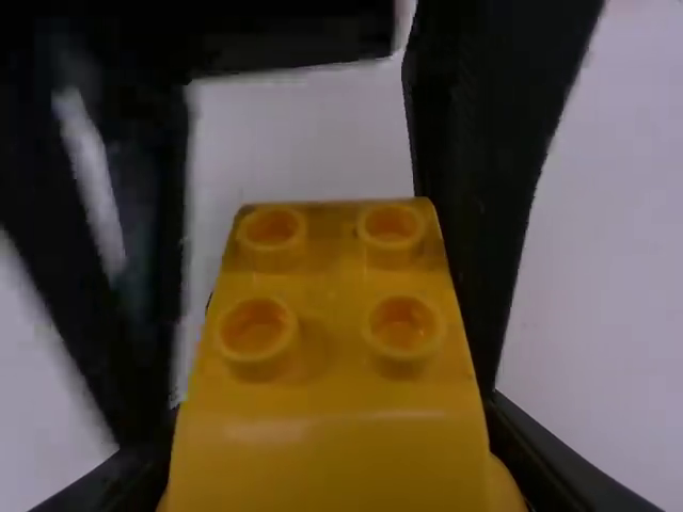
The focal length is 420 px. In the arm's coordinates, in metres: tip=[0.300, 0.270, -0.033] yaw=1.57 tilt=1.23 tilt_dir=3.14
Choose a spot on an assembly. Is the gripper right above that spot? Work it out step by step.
Assembly: at (326, 353)
Where the gripper would land: (345, 414)
Offset right in the picture ≈ -0.002 m
Offset up in the picture ≈ -0.008 m (measured in the arm's xy plane; from this camera angle, the point appears above the landing spot)
Picture right, in the arm's axes = (cos(yaw), sin(yaw)) = (cos(1.57), sin(1.57)) = (0.001, 1.000)
Picture up, in the arm's axes = (-sin(yaw), cos(yaw)) = (-1.000, 0.001)
Move = offset right × picture right + offset up × picture up = -0.002 × (0.001, 1.000) + (-0.008) × (-1.000, 0.001) = (0.008, -0.002) m
Target = tip + move = (0.300, 0.270) + (0.008, -0.002) = (0.308, 0.268) m
Distance to move = √(0.008² + (-0.002)²) = 0.008 m
Lined up (within 0.02 m)? 0.008 < 0.02, so yes
